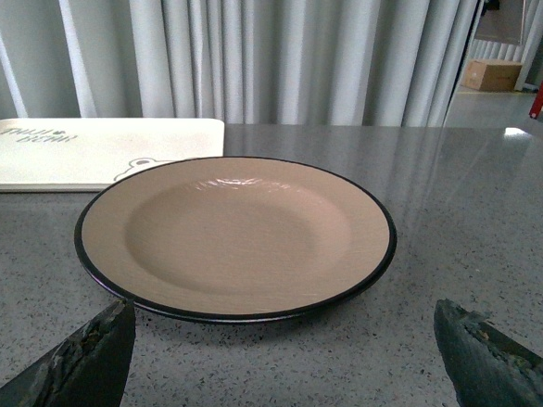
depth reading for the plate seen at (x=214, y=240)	305 mm
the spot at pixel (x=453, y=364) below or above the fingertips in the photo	below
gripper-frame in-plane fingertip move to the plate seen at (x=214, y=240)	left 35 mm, down 92 mm
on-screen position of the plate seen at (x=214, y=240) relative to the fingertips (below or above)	above
